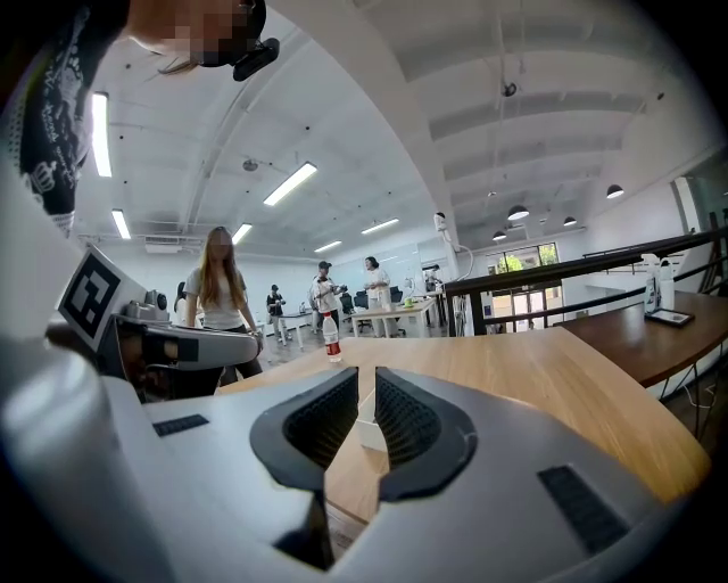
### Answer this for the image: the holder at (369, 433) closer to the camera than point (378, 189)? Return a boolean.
true

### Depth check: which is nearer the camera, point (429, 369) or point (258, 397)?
Closer: point (258, 397)

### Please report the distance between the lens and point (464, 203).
Roughly 4.53 m.

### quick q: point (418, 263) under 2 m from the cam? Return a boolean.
false

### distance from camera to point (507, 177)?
Estimated at 3.23 m.

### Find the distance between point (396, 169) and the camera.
3.37 m or so.

